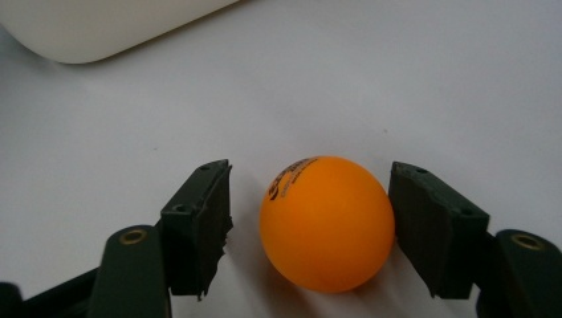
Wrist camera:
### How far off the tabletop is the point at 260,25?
0.0 cm

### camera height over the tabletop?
10.6 cm

